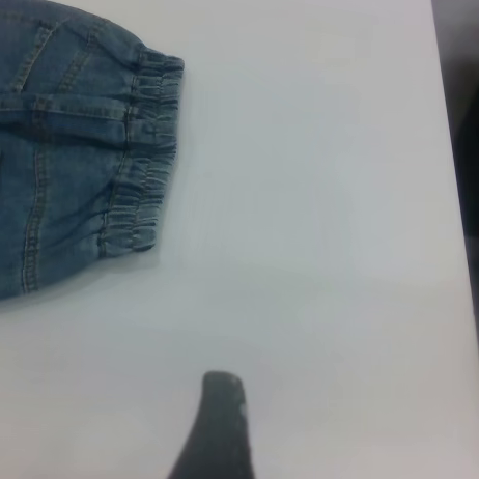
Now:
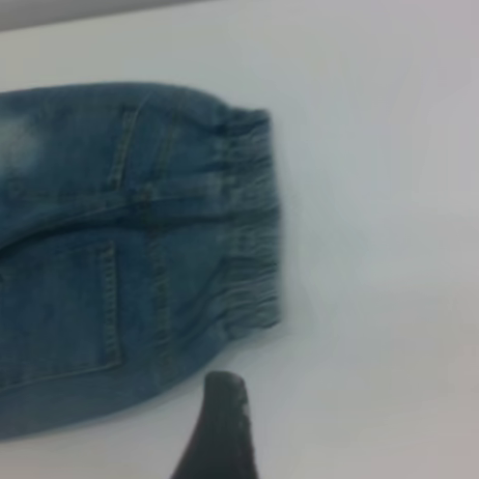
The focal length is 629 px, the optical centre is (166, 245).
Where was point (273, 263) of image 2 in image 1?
[158, 196]
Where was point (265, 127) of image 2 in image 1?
[178, 73]
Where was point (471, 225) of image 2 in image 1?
[344, 198]
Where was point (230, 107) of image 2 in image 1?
[147, 48]
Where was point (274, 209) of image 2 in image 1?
[170, 148]
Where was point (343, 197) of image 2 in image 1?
[236, 152]
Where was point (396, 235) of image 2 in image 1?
[277, 194]
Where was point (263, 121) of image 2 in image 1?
[177, 68]
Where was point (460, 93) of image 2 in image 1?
[358, 86]
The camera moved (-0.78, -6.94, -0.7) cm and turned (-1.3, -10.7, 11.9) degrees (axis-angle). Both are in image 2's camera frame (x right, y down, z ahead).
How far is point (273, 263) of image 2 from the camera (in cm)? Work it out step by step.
In image 1: (158, 196)
Lens distortion: small
Without the rotation = (158, 196) rotated by (1.3, 10.7, -11.9) degrees = (264, 171)
Shift in y = 171 - 263 = -92 px
Pixels from centre = 171 - 245 = -74 px
Depth = (focal length * move down - pixels from centre * move ahead) / shift = (629 * (-6.94) - (-74) * (-0.7)) / (-92) = (-4365.26 - 51.8) / (-92) = -4417.06 / (-92) = 48.0 cm
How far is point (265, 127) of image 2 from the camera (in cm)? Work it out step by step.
In image 1: (178, 73)
Lens distortion: small
Without the rotation = (178, 73) rotated by (1.3, 10.7, -11.9) degrees = (258, 44)
Shift in y = 44 - 127 = -83 px
Pixels from centre = 44 - 245 = -201 px
Depth = (focal length * move down - pixels from centre * move ahead) / shift = (629 * (-6.94) - (-201) * (-0.7)) / (-83) = (-4365.26 - 140.7) / (-83) = -4505.96 / (-83) = 54.3 cm
